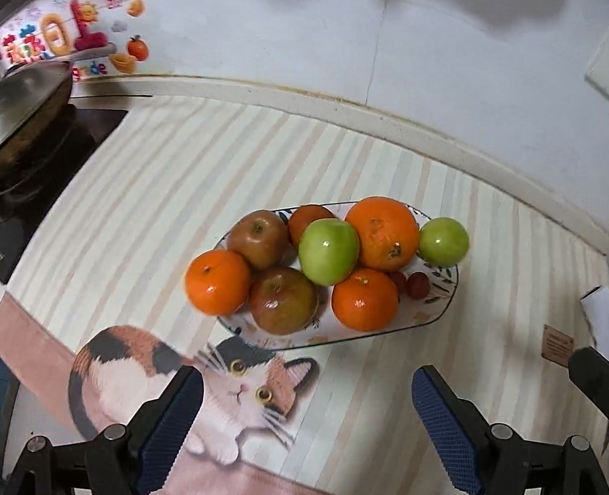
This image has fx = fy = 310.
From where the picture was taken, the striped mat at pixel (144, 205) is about 0.387 m away.
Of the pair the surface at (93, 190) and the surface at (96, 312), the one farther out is the surface at (93, 190).
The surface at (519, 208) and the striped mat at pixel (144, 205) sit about 0.577 m from each other.
